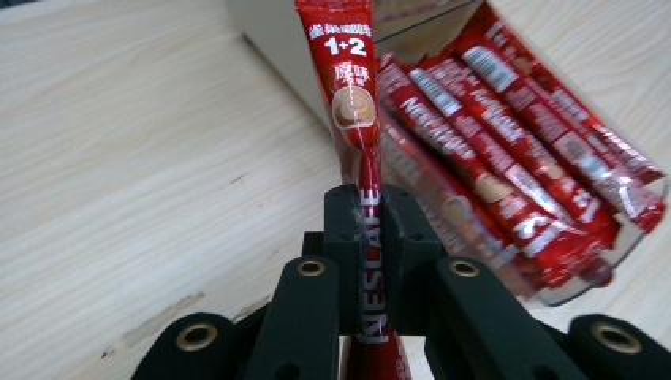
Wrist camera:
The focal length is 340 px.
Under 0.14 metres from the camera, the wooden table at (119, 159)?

no

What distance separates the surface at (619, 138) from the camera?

about 0.200 metres

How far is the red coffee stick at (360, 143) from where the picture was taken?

about 0.098 metres

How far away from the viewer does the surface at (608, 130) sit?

about 0.201 metres

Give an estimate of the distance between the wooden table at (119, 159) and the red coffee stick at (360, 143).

about 0.205 metres

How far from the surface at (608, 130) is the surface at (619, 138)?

about 0.007 metres

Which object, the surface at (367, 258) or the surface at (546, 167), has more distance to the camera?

the surface at (546, 167)

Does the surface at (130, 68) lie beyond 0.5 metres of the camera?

no

